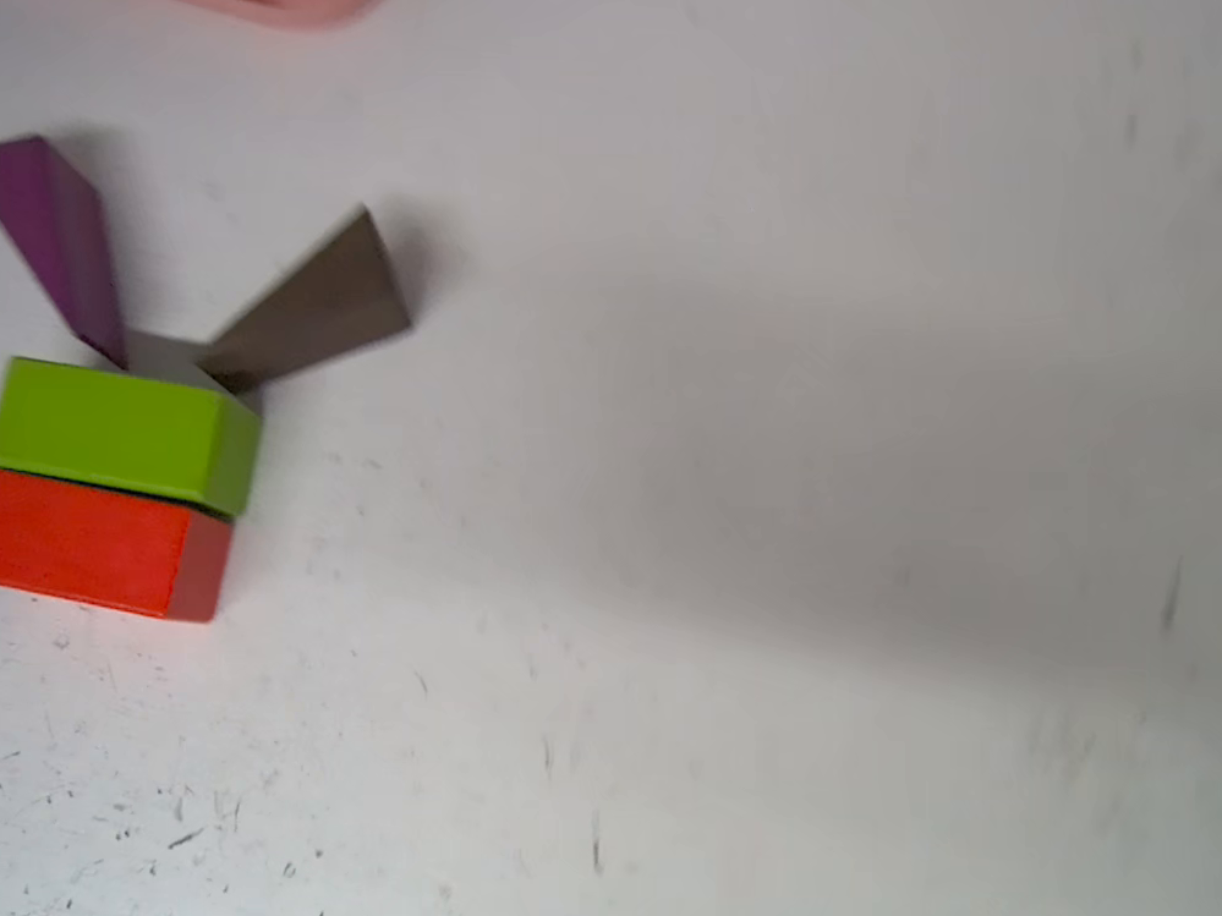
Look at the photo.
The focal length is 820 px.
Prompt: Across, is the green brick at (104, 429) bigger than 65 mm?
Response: no

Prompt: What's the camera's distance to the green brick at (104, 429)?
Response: Roughly 0.225 m.

